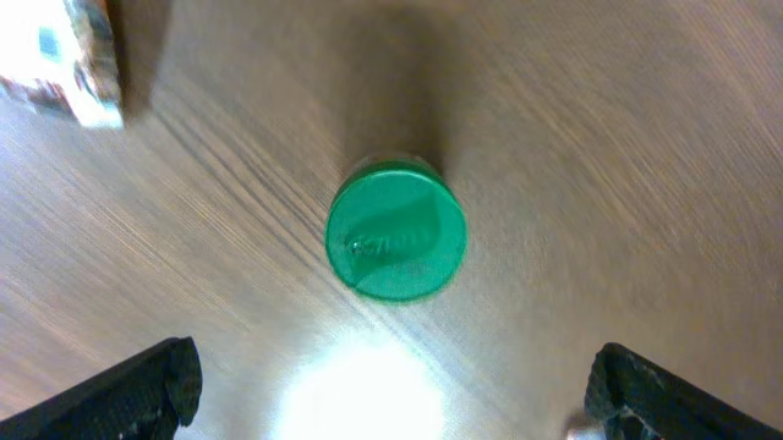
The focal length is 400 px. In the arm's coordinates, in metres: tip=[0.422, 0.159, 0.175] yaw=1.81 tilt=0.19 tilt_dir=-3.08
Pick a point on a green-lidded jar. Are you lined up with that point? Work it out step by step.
Green-lidded jar: at (395, 224)
Spot straight below the gripper: (382, 247)
Offset right in the picture ≈ 0.007 m
Offset up in the picture ≈ 0.011 m
Picture right, in the arm's axes = (cos(yaw), sin(yaw)) = (cos(1.81), sin(1.81)) = (-0.237, 0.972)
Picture up, in the arm's axes = (-sin(yaw), cos(yaw)) = (-0.972, -0.237)
Move = offset right × picture right + offset up × picture up = 0.007 × (-0.237, 0.972) + 0.011 × (-0.972, -0.237) = (-0.012, 0.004) m
Target = tip + move = (0.422, 0.159) + (-0.012, 0.004) = (0.410, 0.163) m
Distance to move = √((-0.012)² + 0.004²) = 0.013 m
Lined up (within 0.02 m)? 0.013 < 0.02, so yes
